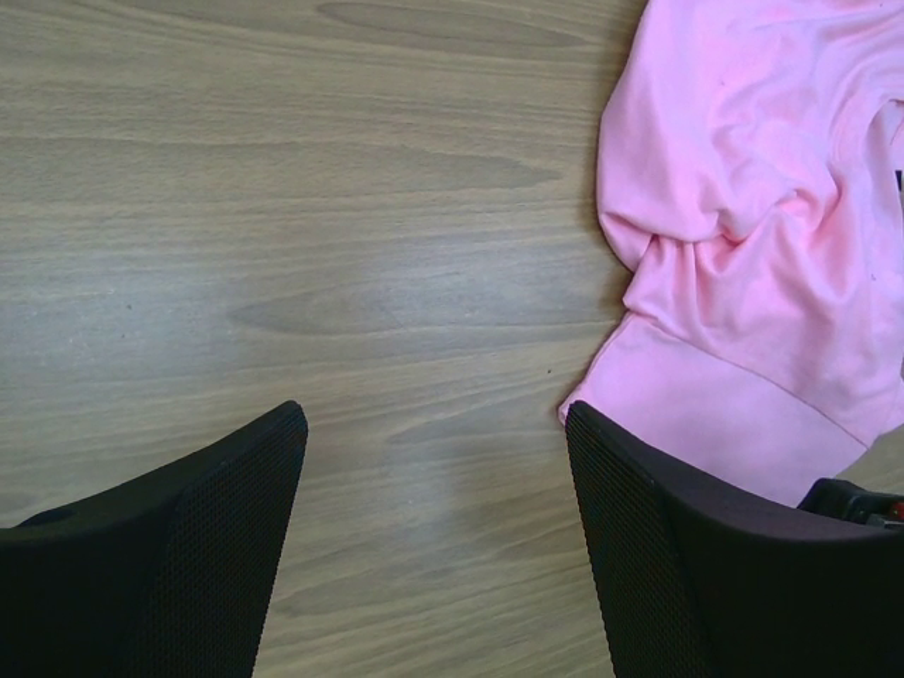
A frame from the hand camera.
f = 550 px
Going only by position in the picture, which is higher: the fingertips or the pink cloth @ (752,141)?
The pink cloth @ (752,141) is higher in the picture.
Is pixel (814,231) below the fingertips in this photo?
No.
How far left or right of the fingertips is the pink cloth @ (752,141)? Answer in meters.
About 0.194 meters right.
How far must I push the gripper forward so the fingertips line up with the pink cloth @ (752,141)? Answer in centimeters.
Around 23.7 centimeters to go.
